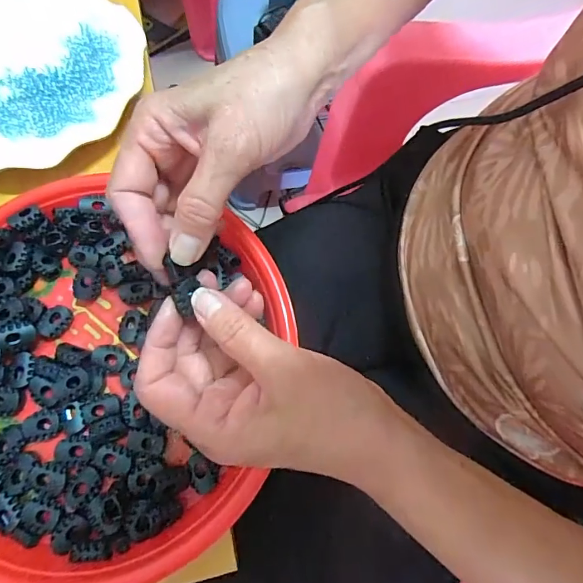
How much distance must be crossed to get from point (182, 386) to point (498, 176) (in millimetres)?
238

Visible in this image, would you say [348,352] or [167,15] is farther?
[167,15]

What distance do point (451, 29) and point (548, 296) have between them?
284 mm

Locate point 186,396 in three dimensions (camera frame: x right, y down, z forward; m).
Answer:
(-0.049, 0.047, 0.201)

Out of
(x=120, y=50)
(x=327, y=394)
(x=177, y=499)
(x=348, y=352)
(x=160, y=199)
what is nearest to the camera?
(x=327, y=394)

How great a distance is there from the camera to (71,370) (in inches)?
10.15

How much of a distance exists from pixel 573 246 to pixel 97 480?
0.293 m

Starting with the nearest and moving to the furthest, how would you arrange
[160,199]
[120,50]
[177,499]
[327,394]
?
[327,394] < [160,199] < [177,499] < [120,50]

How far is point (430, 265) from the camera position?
340mm

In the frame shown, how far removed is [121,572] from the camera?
234mm

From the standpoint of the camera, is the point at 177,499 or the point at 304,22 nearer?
the point at 304,22

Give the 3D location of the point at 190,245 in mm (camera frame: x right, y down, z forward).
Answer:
(-48, -22, 198)

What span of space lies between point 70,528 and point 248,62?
0.266m

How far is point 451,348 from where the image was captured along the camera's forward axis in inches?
13.20

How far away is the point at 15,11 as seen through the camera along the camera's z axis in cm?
32.5

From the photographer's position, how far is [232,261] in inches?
11.28

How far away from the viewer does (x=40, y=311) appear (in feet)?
0.903

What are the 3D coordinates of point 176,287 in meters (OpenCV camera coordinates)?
(-0.057, -0.003, 0.207)

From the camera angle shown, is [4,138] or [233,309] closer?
[233,309]

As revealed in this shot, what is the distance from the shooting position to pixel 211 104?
185 millimetres

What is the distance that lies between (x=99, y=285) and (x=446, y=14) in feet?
1.258

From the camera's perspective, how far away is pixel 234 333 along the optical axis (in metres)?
0.199

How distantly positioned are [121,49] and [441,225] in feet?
0.960
